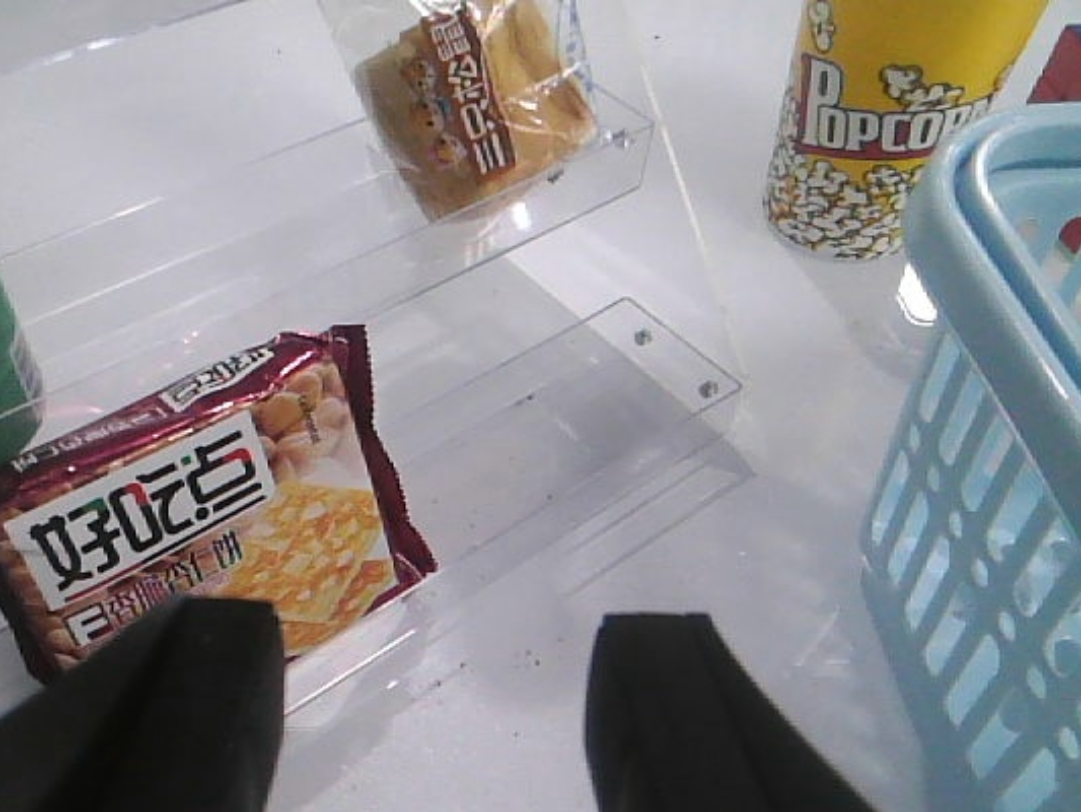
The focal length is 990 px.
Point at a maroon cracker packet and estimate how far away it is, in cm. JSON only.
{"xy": [244, 482], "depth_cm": 32.8}
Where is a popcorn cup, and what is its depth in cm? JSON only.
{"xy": [893, 76], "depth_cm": 47.0}
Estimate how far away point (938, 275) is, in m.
0.28
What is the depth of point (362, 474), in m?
0.36
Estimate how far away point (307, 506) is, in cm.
34.9
